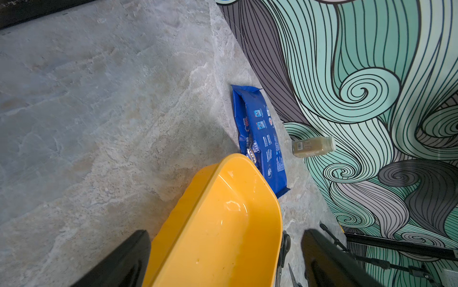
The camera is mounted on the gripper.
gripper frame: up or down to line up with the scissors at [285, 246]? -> down
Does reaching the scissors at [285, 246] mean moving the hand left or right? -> right
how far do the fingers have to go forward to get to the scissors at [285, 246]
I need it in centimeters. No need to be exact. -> 17
